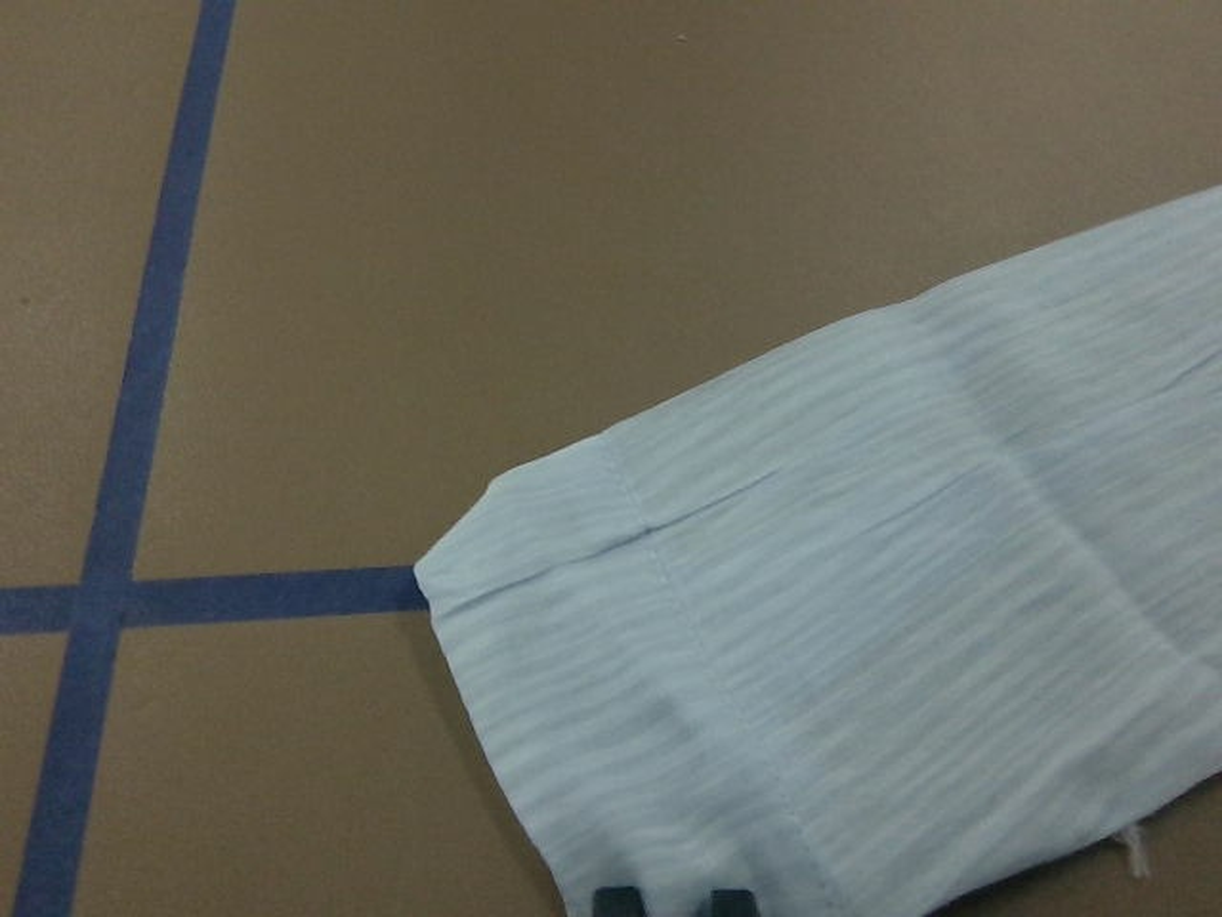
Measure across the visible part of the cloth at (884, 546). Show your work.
Physical size ≈ 12.1 cm
Opposite edges: (800, 340), (1016, 870)
Apparent size = √((1016 - 800)² + (870 - 340)²) = 572 px
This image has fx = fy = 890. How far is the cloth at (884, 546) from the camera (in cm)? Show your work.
Distance = focal length × physical size / apparent size = 890 × 12.1 / 572 = 18.8 cm
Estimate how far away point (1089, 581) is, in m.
0.190
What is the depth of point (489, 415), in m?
0.203
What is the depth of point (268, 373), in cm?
20.5
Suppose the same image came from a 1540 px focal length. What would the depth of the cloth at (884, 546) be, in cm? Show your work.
Distance = focal length × physical size / apparent size = 1540 × 12.1 / 572 = 32.6 cm
